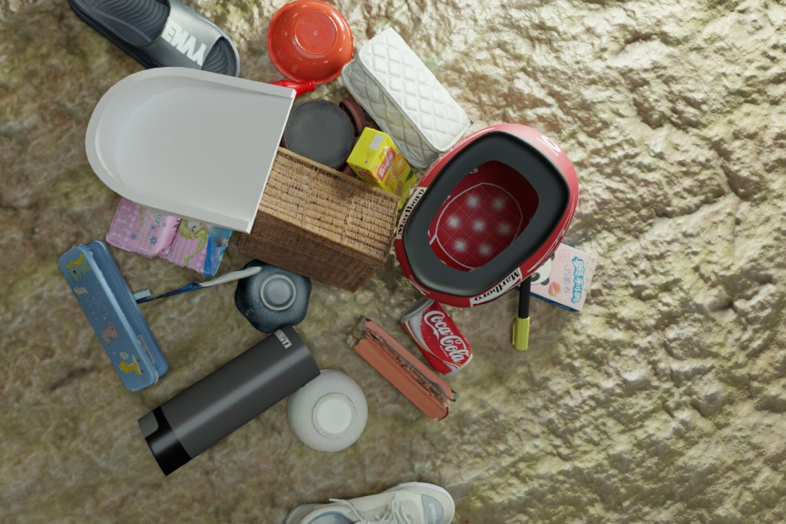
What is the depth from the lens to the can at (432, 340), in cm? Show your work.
Edge pixels: (413, 303), (461, 369)
Actual size across the line of sight ≈ 11.6 cm
Apparent size = √((461 − 413)² + (369 − 303)²) = 82 px
Focal length ≈ 780 px
Depth = focal length × actual size ÷ apparent size = 780 × 11.6 ÷ 82 = 110.3 cm
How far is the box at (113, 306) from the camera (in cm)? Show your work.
Edge pixels: (77, 244), (152, 385)
Actual size across the line of sight ≈ 21.0 cm
Apparent size = √((152 − 77)² + (385 − 244)²) = 160 px
Depth = focal length × actual size ÷ apparent size = 780 × 21.0 ÷ 160 = 102.4 cm
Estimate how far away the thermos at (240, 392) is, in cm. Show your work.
Edge pixels: (150, 448), (308, 347)
Actual size across the line of sight ≈ 25.0 cm
Apparent size = √((308 − 150)² + (448 − 347)²) = 188 px
Depth = focal length × actual size ÷ apparent size = 780 × 25.0 ÷ 188 = 103.7 cm
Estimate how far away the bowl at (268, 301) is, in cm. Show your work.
Edge pixels: (235, 289), (306, 312)
Actual size across the line of sight ≈ 10.4 cm
Apparent size = √((306 − 235)² + (312 − 289)²) = 75 px
Depth = focal length × actual size ÷ apparent size = 780 × 10.4 ÷ 75 = 108.2 cm
